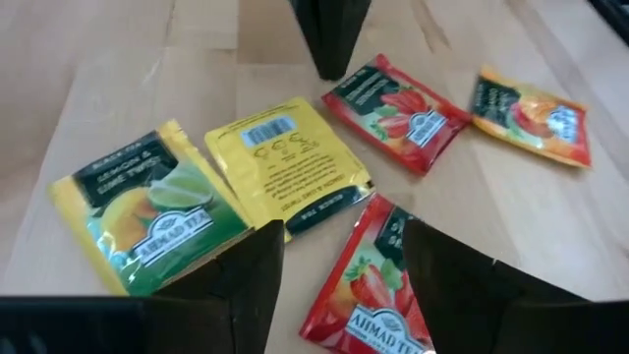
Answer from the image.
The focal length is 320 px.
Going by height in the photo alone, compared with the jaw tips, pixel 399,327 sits lower.
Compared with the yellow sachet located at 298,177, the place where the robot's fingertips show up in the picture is lower.
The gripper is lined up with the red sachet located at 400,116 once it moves 4 cm to the right and 3 cm up.
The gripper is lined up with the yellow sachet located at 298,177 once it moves 2 cm to the left and 0 cm up.
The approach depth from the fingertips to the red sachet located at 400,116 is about 10 cm.
